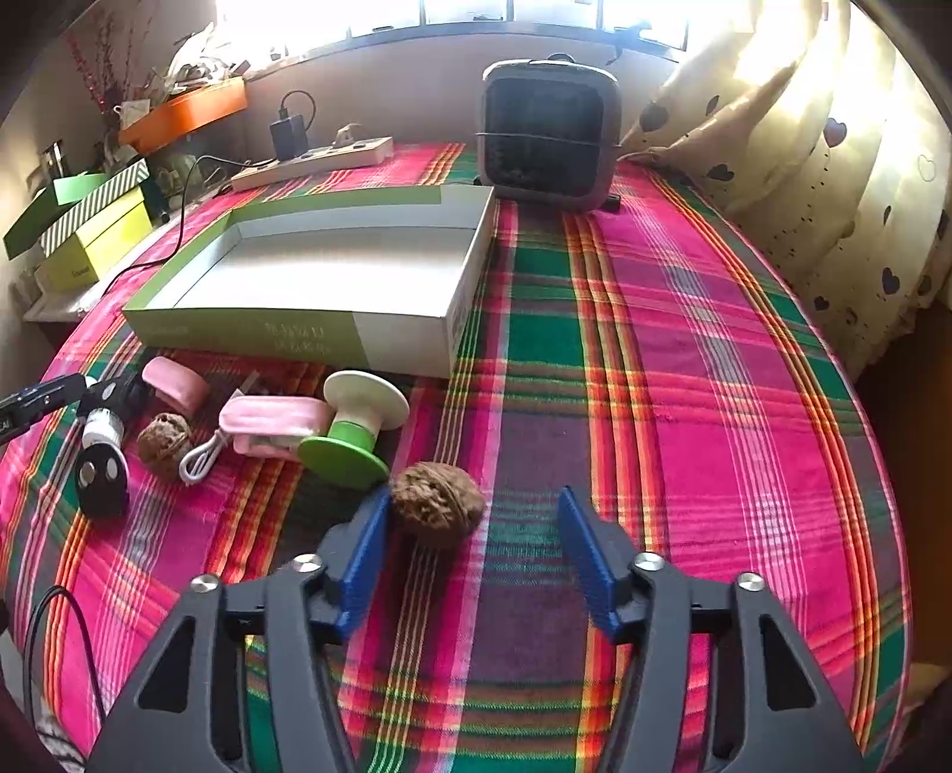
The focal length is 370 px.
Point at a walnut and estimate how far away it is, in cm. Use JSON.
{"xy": [438, 506], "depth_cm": 10.4}
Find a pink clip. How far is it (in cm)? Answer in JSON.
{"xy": [271, 426], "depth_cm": 12.1}
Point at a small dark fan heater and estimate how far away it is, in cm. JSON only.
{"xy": [551, 137], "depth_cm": 22.7}
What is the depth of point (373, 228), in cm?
25.5
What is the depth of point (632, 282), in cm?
21.3
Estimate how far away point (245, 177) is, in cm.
40.0
